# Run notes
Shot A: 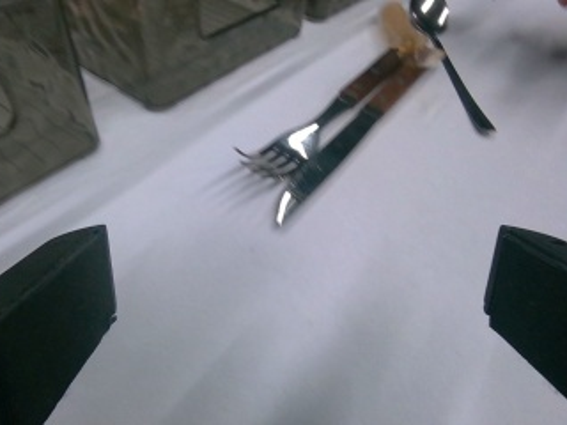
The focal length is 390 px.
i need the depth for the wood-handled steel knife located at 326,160 20.6 centimeters
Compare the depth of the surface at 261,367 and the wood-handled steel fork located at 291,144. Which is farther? the wood-handled steel fork located at 291,144
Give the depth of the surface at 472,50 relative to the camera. 32.4 centimeters
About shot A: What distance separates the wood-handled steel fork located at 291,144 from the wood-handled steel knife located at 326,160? 2.2 centimeters
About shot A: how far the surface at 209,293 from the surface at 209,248 2.1 centimeters
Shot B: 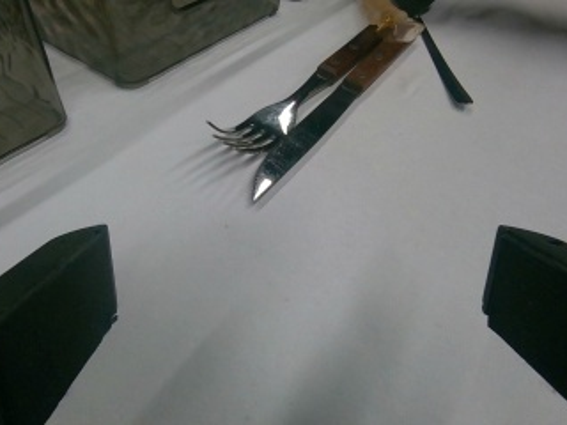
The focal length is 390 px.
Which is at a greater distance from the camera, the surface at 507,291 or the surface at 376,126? the surface at 376,126
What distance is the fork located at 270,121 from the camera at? 20.4 centimeters
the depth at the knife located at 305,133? 20.1 centimeters
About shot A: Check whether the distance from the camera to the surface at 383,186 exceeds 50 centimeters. no
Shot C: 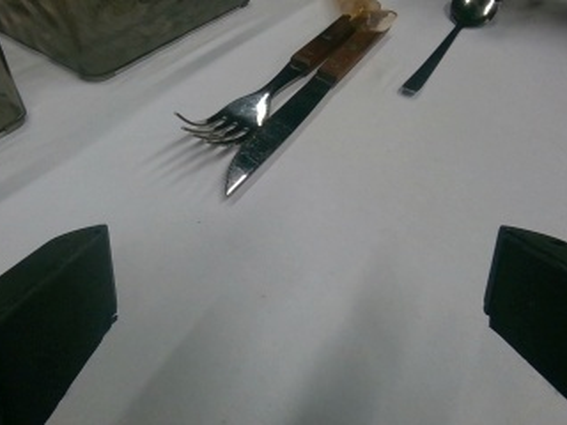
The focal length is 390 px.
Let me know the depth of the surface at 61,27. 17.9 centimeters
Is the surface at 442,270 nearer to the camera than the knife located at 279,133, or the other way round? the surface at 442,270
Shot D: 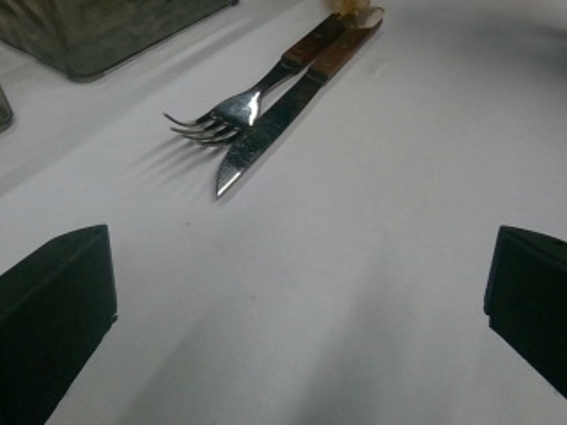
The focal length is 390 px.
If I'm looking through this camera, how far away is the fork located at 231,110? 19.6 centimeters
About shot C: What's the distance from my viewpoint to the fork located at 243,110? 19.8 centimeters
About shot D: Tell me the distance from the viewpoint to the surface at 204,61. 22.7 centimeters
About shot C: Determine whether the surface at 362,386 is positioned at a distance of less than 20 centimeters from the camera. yes
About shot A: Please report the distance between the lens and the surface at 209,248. 16.5 centimeters
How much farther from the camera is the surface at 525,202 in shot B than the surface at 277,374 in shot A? 6.3 centimeters
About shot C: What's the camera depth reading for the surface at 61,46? 18.9 centimeters
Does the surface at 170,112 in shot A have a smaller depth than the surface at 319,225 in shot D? no
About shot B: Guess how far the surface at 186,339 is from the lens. 12.9 centimeters
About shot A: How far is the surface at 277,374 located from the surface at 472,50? 31.2 centimeters
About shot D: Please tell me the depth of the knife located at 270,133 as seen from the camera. 19.0 centimeters
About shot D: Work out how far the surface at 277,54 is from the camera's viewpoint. 24.5 centimeters
